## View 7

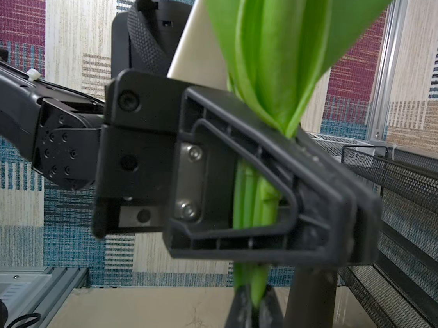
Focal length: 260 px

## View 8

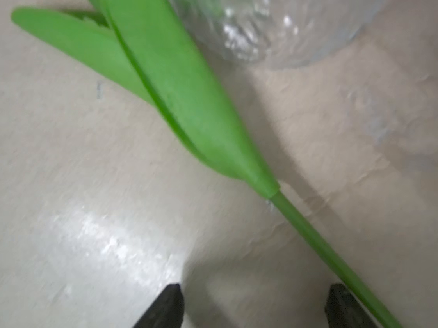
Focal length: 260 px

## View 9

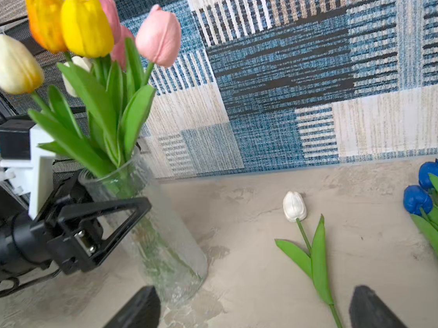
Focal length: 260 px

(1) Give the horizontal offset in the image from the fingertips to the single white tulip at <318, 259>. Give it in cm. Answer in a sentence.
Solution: Taken left-right from the claw, the single white tulip at <318, 259> is located 8.1 cm right.
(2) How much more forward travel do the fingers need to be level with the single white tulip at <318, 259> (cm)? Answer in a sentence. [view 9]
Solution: The along-axis distance from the fingertips to the single white tulip at <318, 259> works out to 17.5 cm.
